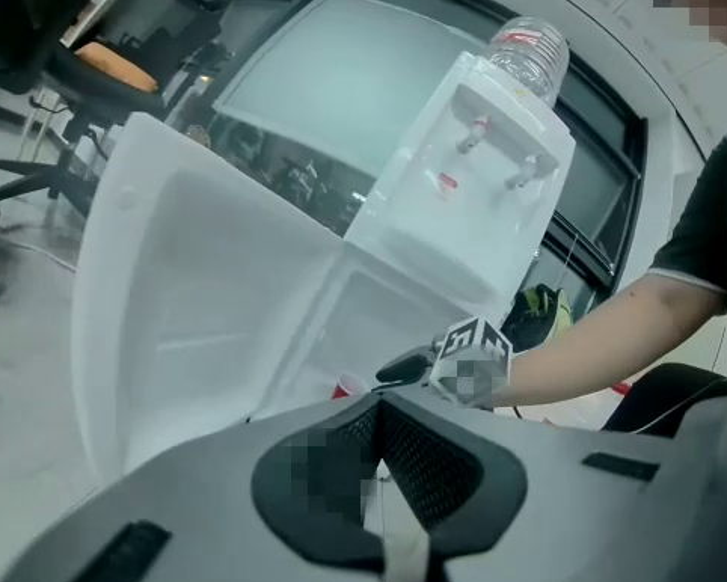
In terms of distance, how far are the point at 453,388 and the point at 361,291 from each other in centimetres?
22.3

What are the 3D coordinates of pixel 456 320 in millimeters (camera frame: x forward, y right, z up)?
(395, 169, -54)

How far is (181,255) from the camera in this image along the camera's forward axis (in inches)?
6.34

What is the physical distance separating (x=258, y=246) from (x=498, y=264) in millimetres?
375

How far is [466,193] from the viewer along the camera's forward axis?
354 mm

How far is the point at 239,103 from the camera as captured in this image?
1.021 metres

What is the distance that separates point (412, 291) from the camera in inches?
14.70

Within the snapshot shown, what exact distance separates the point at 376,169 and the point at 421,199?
816mm

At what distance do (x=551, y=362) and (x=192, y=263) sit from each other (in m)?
0.404

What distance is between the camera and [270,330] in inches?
13.59

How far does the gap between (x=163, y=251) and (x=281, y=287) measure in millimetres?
174

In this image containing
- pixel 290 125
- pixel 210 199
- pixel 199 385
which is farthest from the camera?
pixel 290 125

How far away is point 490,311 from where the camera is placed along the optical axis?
0.357 meters

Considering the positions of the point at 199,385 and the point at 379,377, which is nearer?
the point at 199,385

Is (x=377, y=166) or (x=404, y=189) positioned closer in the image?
(x=404, y=189)

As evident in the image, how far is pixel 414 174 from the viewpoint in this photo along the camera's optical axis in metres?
0.338

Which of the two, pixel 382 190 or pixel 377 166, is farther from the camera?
pixel 377 166

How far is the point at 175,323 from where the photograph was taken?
18.9 centimetres

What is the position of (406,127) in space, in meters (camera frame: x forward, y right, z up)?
(0.996, 0.213, 0.836)

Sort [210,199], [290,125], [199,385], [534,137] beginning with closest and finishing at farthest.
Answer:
[210,199] < [199,385] < [534,137] < [290,125]

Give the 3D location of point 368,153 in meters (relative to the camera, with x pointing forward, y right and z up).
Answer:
(1.026, 0.022, 0.686)

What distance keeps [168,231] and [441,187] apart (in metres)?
0.371

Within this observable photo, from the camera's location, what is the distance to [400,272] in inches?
13.30
